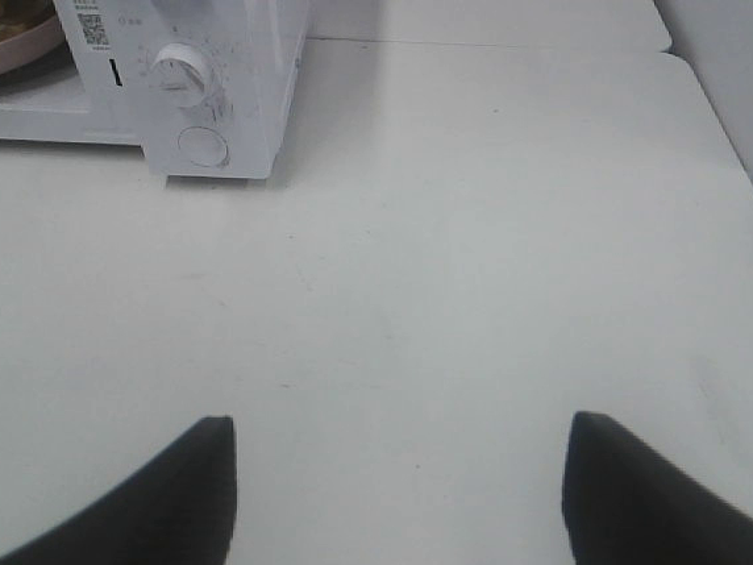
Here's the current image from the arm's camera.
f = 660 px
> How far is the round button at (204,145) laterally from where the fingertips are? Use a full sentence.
The horizontal offset in the image from the tool tip to the round button at (204,145) is 14 centimeters to the left.
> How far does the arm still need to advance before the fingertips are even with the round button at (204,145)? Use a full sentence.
Along where the gripper points, the separation between its tips and the round button at (204,145) is 40 centimeters.
